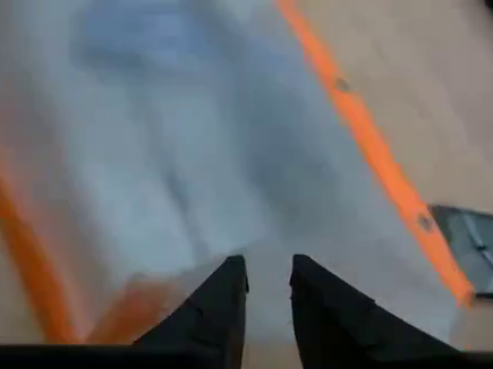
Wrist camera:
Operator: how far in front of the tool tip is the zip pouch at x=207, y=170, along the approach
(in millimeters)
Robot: 120 millimeters
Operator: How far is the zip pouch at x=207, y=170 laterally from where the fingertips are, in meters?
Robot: left 0.026 meters
